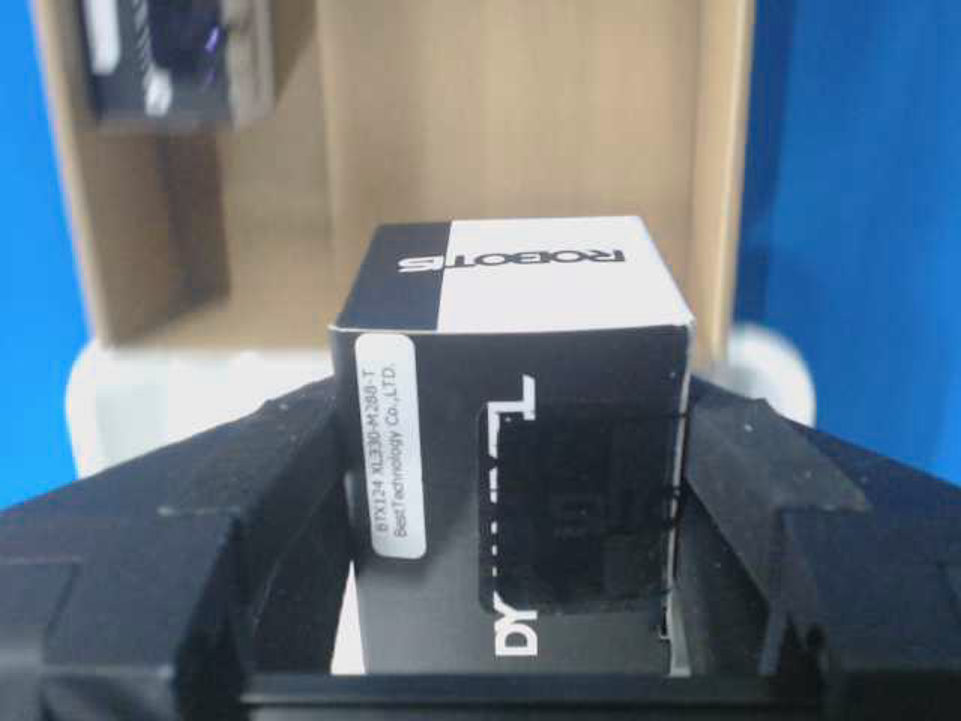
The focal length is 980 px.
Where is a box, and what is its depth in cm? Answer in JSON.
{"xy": [512, 353], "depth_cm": 12.2}
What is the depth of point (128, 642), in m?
0.079
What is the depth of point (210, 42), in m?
0.322
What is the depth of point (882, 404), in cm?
40.2
